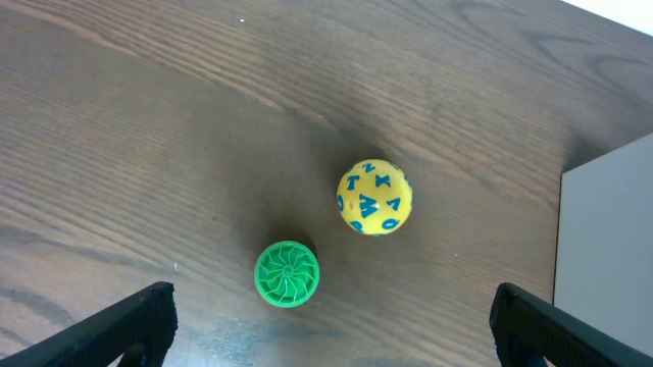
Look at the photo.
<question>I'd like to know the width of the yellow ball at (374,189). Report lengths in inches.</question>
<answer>2.4</answer>
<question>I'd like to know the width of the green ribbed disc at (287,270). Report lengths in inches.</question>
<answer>2.0</answer>
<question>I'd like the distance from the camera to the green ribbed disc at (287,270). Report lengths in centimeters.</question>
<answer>26.3</answer>
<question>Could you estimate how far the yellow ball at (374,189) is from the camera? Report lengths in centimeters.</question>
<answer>25.8</answer>
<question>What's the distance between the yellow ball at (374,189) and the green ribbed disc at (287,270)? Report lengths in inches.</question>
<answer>3.7</answer>
